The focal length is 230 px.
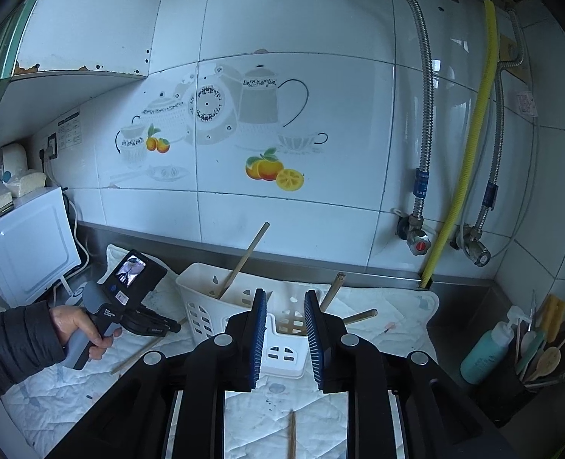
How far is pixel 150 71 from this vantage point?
331mm

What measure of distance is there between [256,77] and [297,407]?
0.50m

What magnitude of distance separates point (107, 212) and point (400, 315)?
737 mm

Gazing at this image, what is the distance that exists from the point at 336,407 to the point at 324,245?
27.3 cm

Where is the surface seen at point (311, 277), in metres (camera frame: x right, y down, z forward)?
(0.052, 0.086, 0.413)

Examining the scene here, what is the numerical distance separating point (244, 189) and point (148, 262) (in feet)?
0.66

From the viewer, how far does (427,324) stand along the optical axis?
1.291ft

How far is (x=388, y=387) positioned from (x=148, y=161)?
1.667 ft

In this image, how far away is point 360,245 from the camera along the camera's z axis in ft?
1.29

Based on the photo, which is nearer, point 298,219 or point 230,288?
point 230,288

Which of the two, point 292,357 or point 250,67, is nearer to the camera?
point 292,357

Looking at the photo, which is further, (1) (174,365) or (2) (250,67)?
(2) (250,67)

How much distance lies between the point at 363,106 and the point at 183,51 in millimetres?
337

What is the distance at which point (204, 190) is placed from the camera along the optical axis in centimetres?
41.3

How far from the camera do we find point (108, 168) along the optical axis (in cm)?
43.7

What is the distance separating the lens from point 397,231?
367 millimetres

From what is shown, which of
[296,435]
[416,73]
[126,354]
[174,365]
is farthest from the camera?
[126,354]

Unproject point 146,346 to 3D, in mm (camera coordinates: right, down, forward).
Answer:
(-242, 204, 323)

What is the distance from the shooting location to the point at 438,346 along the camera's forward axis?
0.34 meters

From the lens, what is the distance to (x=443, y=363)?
0.998 feet

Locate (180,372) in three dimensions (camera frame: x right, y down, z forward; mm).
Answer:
(-34, 48, 62)

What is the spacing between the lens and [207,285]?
339mm

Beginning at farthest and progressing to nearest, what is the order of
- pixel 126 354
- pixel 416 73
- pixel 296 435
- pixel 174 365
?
pixel 126 354, pixel 416 73, pixel 296 435, pixel 174 365
